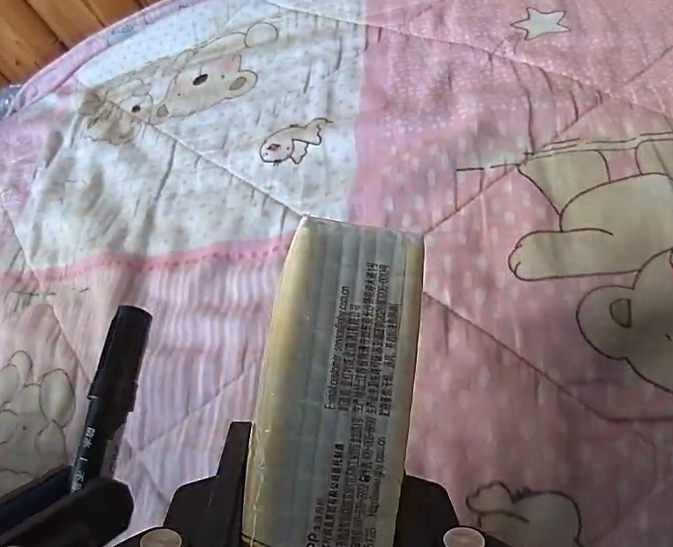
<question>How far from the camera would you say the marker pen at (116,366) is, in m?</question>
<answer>Approx. 0.162 metres.</answer>
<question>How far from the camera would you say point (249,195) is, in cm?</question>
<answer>Approx. 24.6 centimetres.</answer>
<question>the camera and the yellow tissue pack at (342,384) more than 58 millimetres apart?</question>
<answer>Yep.</answer>
